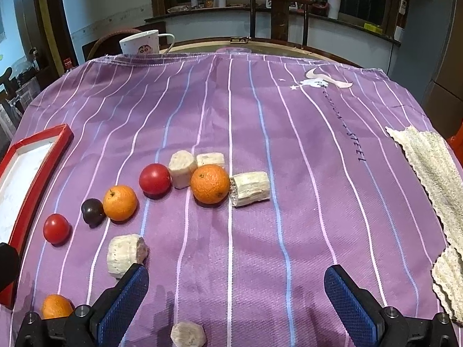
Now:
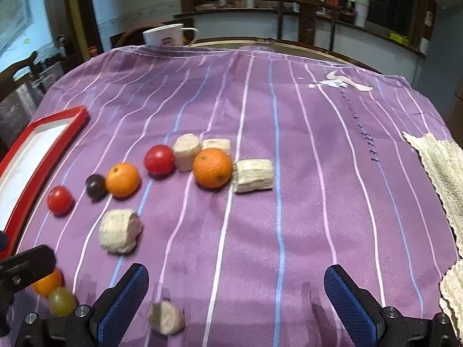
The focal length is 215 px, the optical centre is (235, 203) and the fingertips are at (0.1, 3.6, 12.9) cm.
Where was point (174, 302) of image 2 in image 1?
[195, 321]
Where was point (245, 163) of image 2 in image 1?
[242, 176]
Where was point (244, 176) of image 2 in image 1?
[243, 190]
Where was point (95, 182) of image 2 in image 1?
[91, 207]
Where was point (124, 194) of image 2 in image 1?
[123, 217]
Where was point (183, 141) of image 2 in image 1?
[178, 159]
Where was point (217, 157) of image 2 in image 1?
[215, 174]
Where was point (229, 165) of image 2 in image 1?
[226, 180]
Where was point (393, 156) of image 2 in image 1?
[378, 153]
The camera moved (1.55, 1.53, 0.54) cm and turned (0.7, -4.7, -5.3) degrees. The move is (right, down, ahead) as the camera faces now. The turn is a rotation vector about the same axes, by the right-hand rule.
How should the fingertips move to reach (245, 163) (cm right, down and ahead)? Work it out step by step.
Same point in image 1: (242, 176)
Lens distortion: small
With the camera's turn undone = (242, 176) rotated by (-0.7, 4.7, 5.3) degrees = (262, 180)
Shift in x = 262 - 245 = 17 px
Pixels from centre = 262 - 235 = 27 px
Depth = (focal length · move right - pixels from centre · move ahead) / shift = (215 · 1.55 - 27 · 0.54) / 17 = (333.25 - 14.58) / 17 = 318.67 / 17 = 18.7 cm
Right of the camera = (x - centre x) · depth / focal length = (245 - 235) · 18.7 / 215 = 0.9 cm
Down from the camera = (y - centre y) · depth / focal length = (163 - 203) · 18.7 / 215 = -3.5 cm
From the fingertips = (right, down, depth) - fingertips = (0.9, -3.5, 18.7) - (0.1, 3.6, 12.9) = (0.8, -7.1, 5.8) cm
Between the fingers? no
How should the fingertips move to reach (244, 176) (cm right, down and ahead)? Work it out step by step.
Same point in image 1: (243, 190)
Lens distortion: small
With the camera's turn undone = (243, 190) rotated by (-0.7, 4.7, 5.3) degrees = (262, 194)
Shift in x = 262 - 244 = 18 px
Pixels from centre = 262 - 235 = 27 px
Depth = (focal length · move right - pixels from centre · move ahead) / shift = (215 · 1.55 - 27 · 0.54) / 18 = (333.25 - 14.58) / 18 = 318.67 / 18 = 17.7 cm
Right of the camera = (x - centre x) · depth / focal length = (244 - 235) · 17.7 / 215 = 0.7 cm
Down from the camera = (y - centre y) · depth / focal length = (176 - 203) · 17.7 / 215 = -2.2 cm
From the fingertips = (right, down, depth) - fingertips = (0.7, -2.2, 17.7) - (0.1, 3.6, 12.9) = (0.6, -5.8, 4.8) cm
Between the fingers? no
